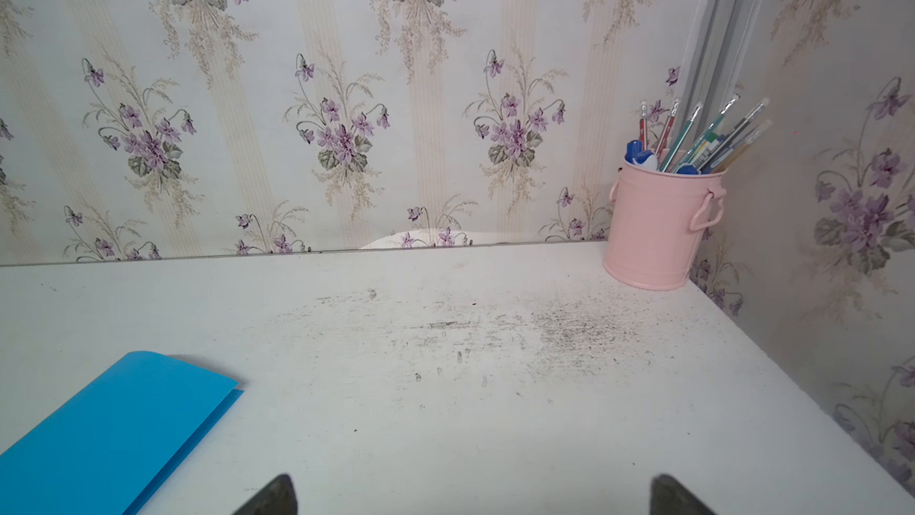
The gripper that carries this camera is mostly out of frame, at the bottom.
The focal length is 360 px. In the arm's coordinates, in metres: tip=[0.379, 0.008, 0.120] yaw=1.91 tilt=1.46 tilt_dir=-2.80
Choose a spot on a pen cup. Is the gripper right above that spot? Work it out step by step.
Pen cup: at (661, 224)
Spot straight below the gripper: below the image
Error right in the image ~ 0.195 m
Error up in the image ~ 0.292 m
Image right, in the arm's axes = (cos(yaw), sin(yaw)) = (cos(1.91), sin(1.91)) = (-0.333, 0.943)
Image up, in the arm's axes = (-sin(yaw), cos(yaw)) = (-0.943, -0.333)
Move = error right * image right + error up * image up = 0.195 * (-0.333, 0.943) + 0.292 * (-0.943, -0.333) = (-0.340, 0.087) m
Target = tip + move = (0.379, 0.008) + (-0.340, 0.087) = (0.039, 0.095) m
Length of the move = sqrt((-0.340)**2 + 0.087**2) = 0.351 m
Lined up (within 0.02 m)? 0.351 >= 0.02, so no
